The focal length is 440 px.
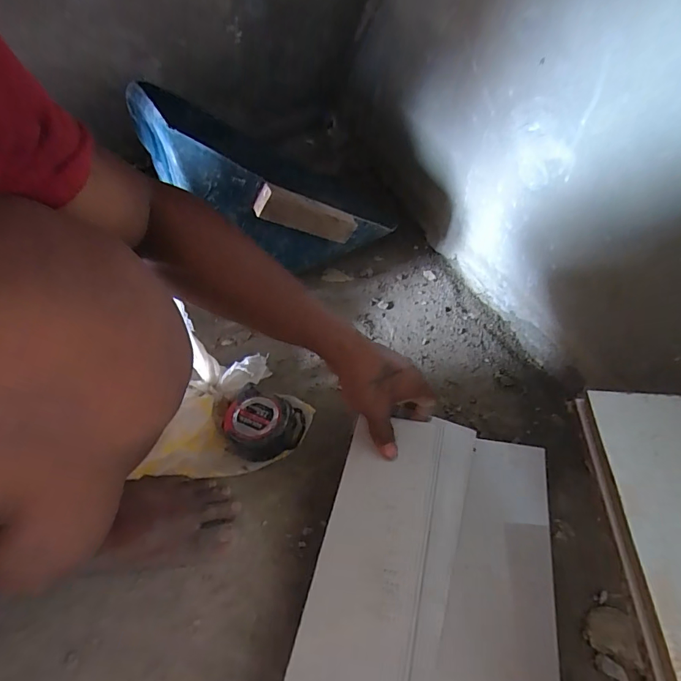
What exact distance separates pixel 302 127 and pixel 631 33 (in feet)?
2.622

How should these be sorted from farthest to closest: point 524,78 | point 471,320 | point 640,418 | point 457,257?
point 457,257 → point 471,320 → point 524,78 → point 640,418

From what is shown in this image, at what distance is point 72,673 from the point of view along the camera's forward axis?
38.4 centimetres

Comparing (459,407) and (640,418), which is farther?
(459,407)

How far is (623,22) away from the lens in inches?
13.39

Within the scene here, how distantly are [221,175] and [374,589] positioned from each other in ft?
1.470

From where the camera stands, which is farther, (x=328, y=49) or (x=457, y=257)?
(x=328, y=49)

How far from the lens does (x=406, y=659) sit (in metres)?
0.314

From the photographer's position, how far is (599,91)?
372 mm

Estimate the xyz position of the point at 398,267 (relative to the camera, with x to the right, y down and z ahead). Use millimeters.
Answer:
(98, -123, 735)

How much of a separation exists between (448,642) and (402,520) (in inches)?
8.43

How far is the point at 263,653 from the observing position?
384 millimetres

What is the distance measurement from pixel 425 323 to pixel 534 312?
0.491 feet

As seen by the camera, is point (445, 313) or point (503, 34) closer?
point (503, 34)

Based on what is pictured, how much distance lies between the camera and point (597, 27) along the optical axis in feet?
1.186

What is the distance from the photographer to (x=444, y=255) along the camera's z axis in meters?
0.727

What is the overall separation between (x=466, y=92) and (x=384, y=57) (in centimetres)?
30.6

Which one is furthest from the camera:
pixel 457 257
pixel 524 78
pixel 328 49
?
pixel 328 49

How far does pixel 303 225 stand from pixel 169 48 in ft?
1.055

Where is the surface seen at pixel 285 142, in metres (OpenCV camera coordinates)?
(-0.135, -0.480, 1.064)

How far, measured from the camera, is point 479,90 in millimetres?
530

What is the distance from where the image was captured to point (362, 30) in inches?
29.17

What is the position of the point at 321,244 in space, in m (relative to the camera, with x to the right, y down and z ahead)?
(-0.028, -0.141, 0.643)
